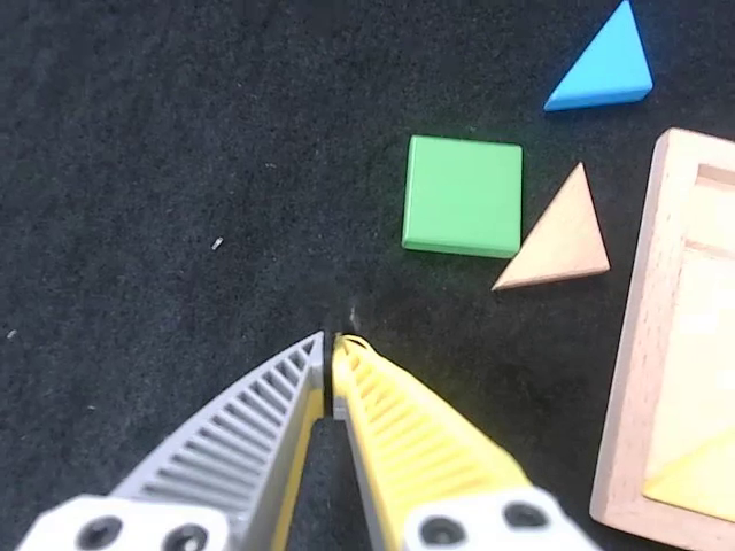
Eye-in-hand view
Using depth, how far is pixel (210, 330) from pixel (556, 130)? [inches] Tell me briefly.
They're about 5.0 inches apart.
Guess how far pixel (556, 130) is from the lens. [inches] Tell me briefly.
Looks like 6.8 inches.
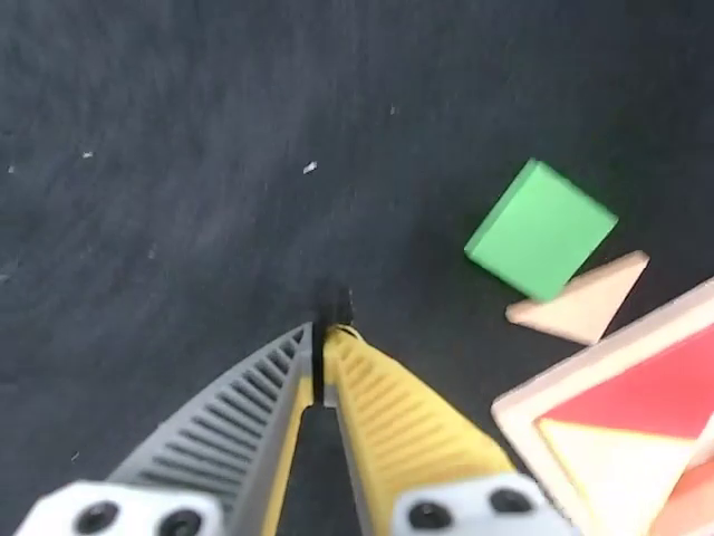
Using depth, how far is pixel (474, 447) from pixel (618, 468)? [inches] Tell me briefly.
They're about 6.1 inches apart.
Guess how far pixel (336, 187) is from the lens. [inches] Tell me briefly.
Looks like 6.3 inches.
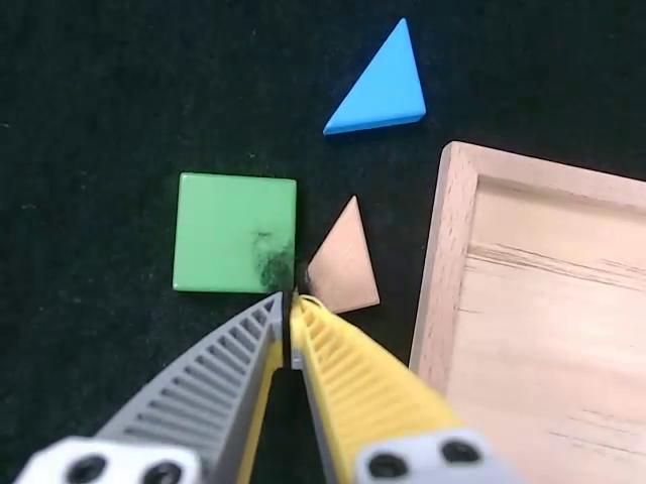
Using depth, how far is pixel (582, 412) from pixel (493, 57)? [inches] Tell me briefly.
They're about 4.8 inches apart.
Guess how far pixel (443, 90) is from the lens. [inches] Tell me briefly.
Looks like 6.1 inches.
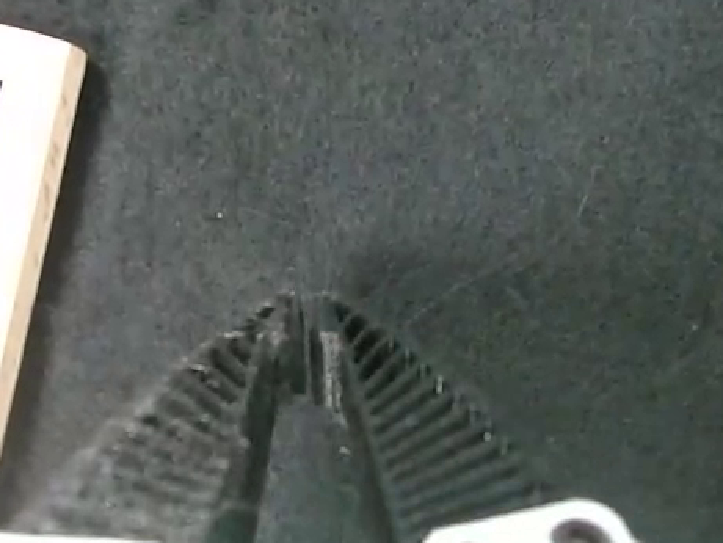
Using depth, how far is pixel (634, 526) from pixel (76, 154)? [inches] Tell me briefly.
They're about 5.1 inches apart.
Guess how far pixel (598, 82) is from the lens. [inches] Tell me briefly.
Looks like 5.3 inches.
